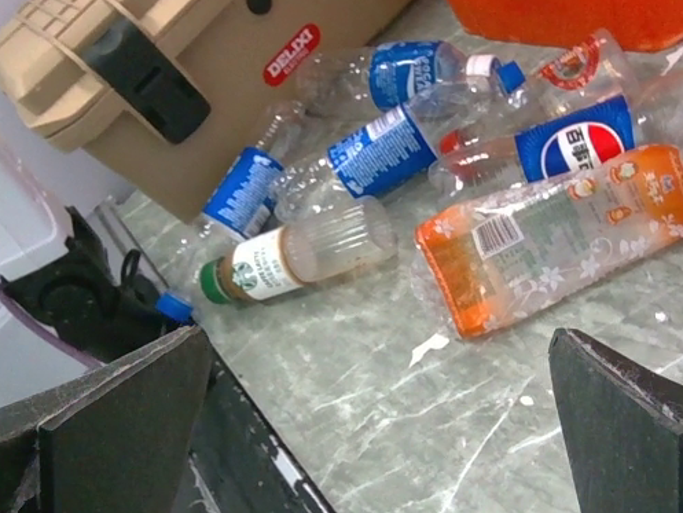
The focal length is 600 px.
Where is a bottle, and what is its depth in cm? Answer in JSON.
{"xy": [341, 239], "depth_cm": 45.7}
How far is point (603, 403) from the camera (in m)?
0.11
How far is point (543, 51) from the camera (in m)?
0.54
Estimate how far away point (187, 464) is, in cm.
45.8
